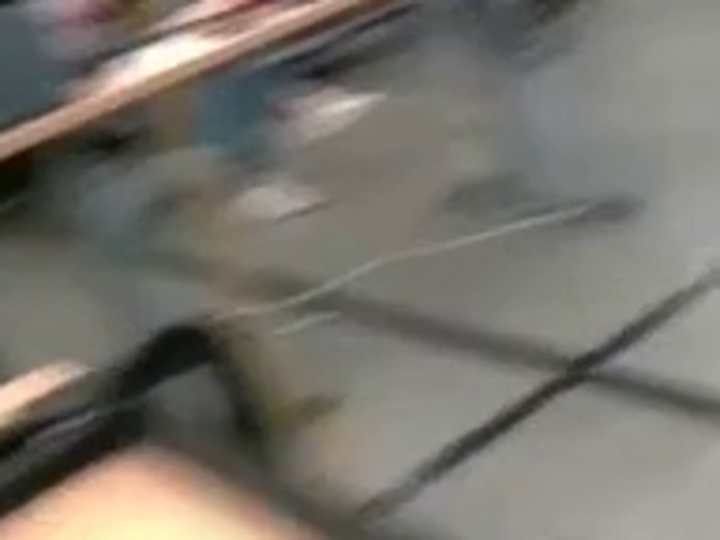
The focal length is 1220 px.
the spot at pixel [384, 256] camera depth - 3.27 m
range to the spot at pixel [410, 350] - 2.69 m
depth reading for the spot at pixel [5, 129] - 2.18 m
